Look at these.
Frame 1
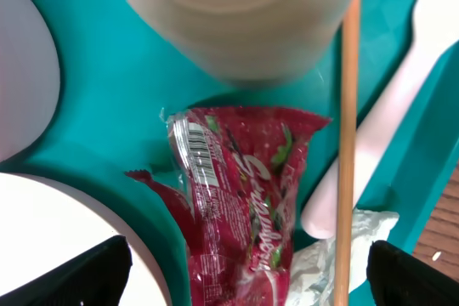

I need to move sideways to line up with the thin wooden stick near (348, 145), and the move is 4.6 cm right.
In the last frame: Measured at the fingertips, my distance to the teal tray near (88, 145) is 11.3 cm.
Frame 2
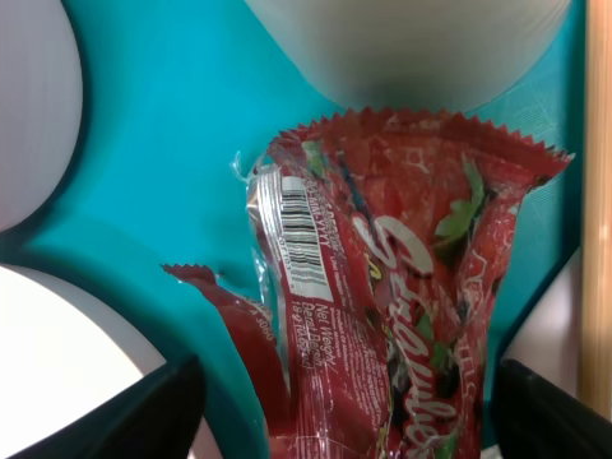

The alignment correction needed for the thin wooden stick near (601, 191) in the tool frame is 5.5 cm right and 4.0 cm up.
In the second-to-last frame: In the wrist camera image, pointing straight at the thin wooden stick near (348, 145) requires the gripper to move up.
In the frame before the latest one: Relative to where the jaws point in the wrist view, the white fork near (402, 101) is 3.9 cm up.
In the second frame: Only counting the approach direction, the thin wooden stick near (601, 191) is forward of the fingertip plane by 1.3 cm.
